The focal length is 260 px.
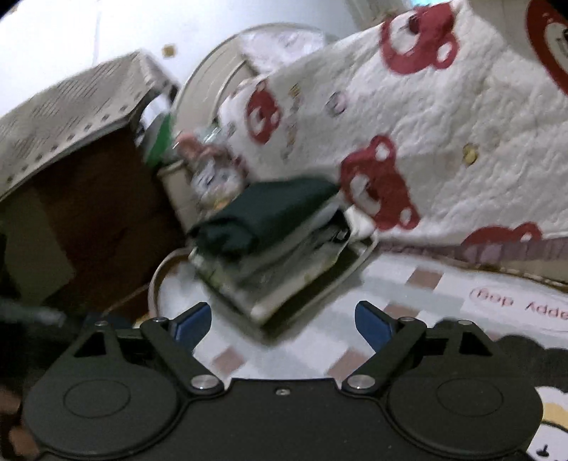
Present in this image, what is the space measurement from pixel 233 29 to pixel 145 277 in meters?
1.446

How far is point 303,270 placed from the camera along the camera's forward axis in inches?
19.45

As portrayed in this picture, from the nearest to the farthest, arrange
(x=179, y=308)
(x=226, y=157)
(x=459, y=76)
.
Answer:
(x=459, y=76) → (x=179, y=308) → (x=226, y=157)

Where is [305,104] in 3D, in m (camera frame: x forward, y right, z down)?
(0.682, 0.065, -0.401)

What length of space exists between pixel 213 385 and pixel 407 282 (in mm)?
549

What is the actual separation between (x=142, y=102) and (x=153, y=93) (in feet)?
0.117

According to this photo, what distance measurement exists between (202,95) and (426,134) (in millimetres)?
1140

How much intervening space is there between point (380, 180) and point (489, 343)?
0.585 m

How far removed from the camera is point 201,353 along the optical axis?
513mm

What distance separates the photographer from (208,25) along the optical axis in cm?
109.1

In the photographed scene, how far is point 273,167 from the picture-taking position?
0.889 meters

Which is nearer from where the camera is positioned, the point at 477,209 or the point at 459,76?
the point at 459,76

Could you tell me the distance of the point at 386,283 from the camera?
546 millimetres

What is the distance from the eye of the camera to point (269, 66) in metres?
1.153

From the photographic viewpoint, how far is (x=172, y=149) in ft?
2.954

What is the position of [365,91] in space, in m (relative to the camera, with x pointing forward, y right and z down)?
(0.520, 0.192, -0.356)

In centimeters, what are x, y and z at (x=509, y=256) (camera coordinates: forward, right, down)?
(39.9, 47.0, 2.3)

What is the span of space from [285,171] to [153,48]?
107.2 cm

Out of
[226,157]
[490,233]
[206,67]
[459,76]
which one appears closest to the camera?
[459,76]

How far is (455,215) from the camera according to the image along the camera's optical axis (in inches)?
18.83

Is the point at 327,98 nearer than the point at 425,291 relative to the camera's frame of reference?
No

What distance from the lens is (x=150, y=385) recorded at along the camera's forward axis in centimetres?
5.2
